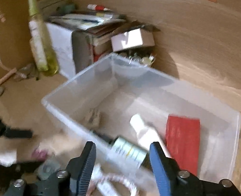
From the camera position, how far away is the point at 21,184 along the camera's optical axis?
59 millimetres

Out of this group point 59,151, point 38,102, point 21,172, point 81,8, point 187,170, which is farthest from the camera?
point 81,8

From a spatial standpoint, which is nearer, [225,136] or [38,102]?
[225,136]

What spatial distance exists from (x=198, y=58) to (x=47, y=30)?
0.351 metres

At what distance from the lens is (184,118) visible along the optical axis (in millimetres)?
225

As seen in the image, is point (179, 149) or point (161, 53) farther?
point (161, 53)

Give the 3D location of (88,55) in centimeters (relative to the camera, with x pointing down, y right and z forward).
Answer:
(-9.9, -7.4, 32.9)

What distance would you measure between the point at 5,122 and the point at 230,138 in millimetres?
426

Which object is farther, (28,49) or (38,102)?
(28,49)

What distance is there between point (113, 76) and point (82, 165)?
0.245 metres

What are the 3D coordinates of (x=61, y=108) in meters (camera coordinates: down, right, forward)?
(0.015, -0.093, 0.222)

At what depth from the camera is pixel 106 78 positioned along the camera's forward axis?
0.964ft

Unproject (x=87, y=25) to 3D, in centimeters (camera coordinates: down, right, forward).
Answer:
(-14.5, -6.4, 26.5)

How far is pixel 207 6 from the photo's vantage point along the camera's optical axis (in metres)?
0.210

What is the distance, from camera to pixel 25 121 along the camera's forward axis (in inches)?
10.22

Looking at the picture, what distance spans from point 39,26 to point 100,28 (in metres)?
0.145

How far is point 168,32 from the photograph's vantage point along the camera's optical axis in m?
0.297

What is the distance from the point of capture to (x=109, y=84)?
12.13 inches

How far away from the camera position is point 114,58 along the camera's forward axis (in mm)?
283

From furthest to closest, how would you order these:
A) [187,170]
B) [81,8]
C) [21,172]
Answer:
[81,8], [187,170], [21,172]

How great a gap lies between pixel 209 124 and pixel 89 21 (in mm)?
309

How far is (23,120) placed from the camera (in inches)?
10.31

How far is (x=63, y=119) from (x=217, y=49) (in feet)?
1.004
